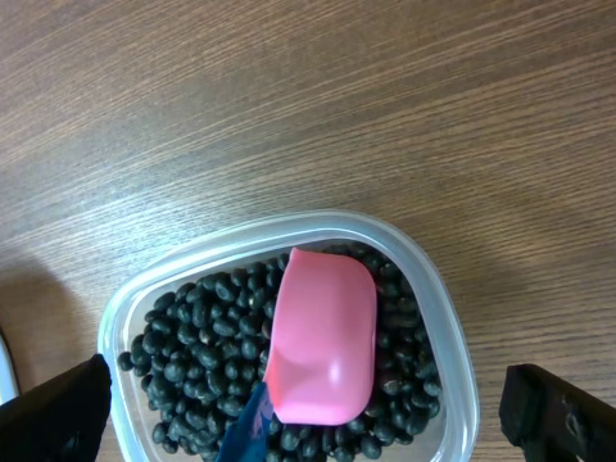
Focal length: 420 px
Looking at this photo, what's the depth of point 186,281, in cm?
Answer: 20.6 centimetres
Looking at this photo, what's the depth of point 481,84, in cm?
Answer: 20.1 centimetres
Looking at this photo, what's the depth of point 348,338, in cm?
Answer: 16.0 centimetres
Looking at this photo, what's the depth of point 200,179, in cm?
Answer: 26.1 centimetres
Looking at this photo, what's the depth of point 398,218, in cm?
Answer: 21.9 centimetres
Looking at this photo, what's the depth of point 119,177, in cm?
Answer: 28.4 centimetres
